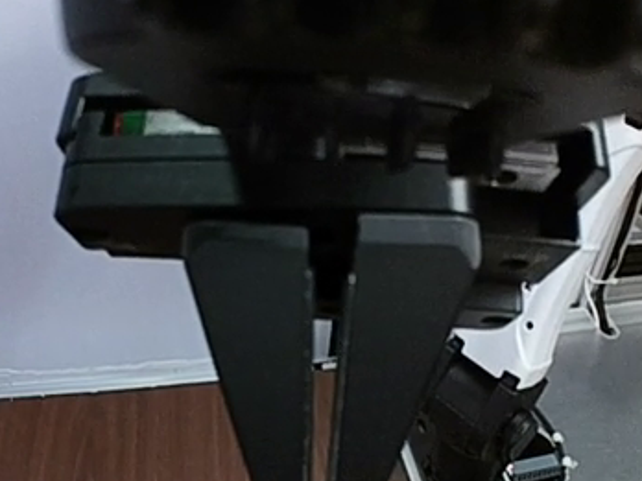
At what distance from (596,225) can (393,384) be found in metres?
0.319

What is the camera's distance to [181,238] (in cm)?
10.4

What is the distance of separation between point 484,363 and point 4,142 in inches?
16.65

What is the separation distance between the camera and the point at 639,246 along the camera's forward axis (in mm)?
846

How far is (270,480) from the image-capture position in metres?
0.094

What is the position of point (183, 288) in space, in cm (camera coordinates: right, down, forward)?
(-13.4, 4.6, 59.6)

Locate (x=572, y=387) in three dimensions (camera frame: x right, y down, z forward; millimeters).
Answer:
(264, 149, 598)

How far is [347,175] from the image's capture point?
9.7 cm

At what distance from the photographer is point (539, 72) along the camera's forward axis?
0.039m

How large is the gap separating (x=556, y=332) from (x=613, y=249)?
323 mm

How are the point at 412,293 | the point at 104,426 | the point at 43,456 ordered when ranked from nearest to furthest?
1. the point at 412,293
2. the point at 43,456
3. the point at 104,426

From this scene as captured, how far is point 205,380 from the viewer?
0.594 meters

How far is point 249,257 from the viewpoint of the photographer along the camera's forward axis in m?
0.094

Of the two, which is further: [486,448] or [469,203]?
[486,448]

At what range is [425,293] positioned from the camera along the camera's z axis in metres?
0.094

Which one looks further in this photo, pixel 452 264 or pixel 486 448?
pixel 486 448

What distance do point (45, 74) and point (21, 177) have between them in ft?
0.318

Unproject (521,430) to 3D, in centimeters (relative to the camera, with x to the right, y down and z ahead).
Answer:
(14.0, 13.0, 40.3)

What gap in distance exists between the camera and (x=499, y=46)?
3.7cm

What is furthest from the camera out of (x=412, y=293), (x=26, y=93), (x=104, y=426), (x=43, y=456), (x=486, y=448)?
(x=104, y=426)

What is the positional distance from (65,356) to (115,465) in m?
0.159

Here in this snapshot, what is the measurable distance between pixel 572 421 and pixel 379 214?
0.556 meters

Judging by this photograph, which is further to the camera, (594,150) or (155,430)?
(155,430)
